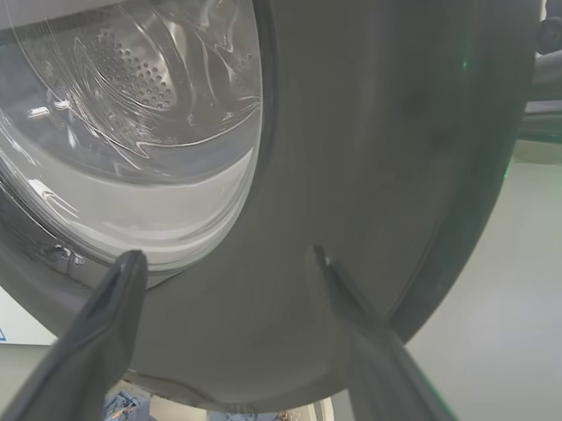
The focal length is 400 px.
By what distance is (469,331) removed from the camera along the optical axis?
711 mm

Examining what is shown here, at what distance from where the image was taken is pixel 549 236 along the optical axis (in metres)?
0.955

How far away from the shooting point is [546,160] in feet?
4.030

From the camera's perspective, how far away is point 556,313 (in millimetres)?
768

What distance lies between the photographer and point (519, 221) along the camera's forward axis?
3.243 feet

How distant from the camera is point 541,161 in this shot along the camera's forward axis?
4.032 ft

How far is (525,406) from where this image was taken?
615 mm
